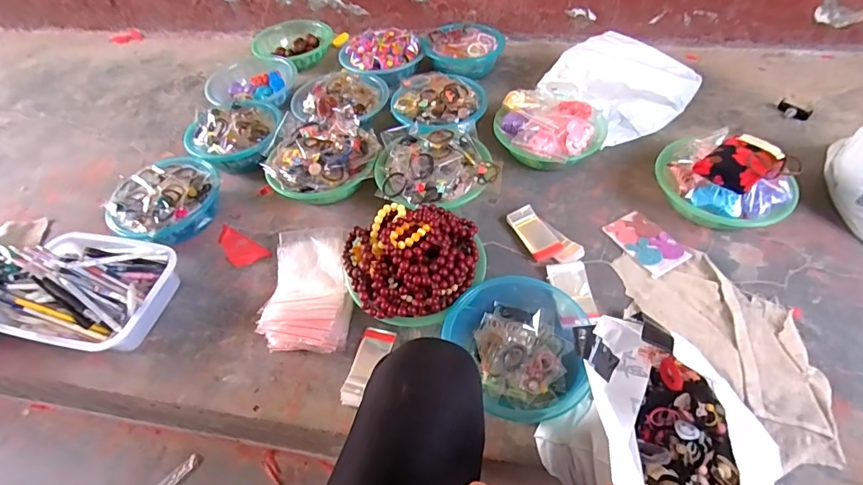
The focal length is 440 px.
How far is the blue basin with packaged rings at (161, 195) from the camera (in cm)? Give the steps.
Opposite edges: (103, 204), (218, 204)
True size ≈ 24.2 cm
Apparent size = 218 - 103 = 115 px
Depth = focal length · true size / apparent size = 440 · 24.2 / 115 = 92.6 cm
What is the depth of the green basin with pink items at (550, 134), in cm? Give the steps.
Opposite edges: (492, 129), (607, 129)
True size ≈ 25.6 cm
Apparent size = 607 - 492 = 115 px
Depth = focal length · true size / apparent size = 440 · 25.6 / 115 = 97.9 cm
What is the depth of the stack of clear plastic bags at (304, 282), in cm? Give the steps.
Opposite edges: (308, 228), (308, 350)
True size ≈ 22.0 cm
Apparent size = 350 - 228 = 122 px
Depth = focal length · true size / apparent size = 440 · 22.0 / 122 = 79.3 cm
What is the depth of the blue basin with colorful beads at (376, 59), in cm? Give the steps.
Opposite edges: (338, 56), (423, 56)
True size ≈ 23.5 cm
Apparent size = 423 - 338 = 85 px
Depth = focal length · true size / apparent size = 440 · 23.5 / 85 = 121.6 cm
